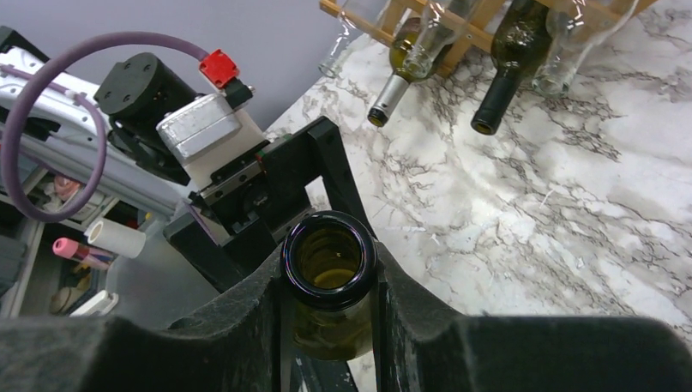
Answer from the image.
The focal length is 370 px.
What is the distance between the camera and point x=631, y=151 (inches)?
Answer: Estimated at 14.8 inches.
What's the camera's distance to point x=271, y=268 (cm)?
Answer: Point x=271, y=268 sits about 11.0 centimeters away.
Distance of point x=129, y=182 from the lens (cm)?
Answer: I'd estimate 82.4 centimeters.
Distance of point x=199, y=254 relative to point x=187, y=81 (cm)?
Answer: I get 61.1 centimeters.
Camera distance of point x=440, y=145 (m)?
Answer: Maybe 0.526 meters.
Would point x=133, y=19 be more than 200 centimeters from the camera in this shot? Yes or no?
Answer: No.
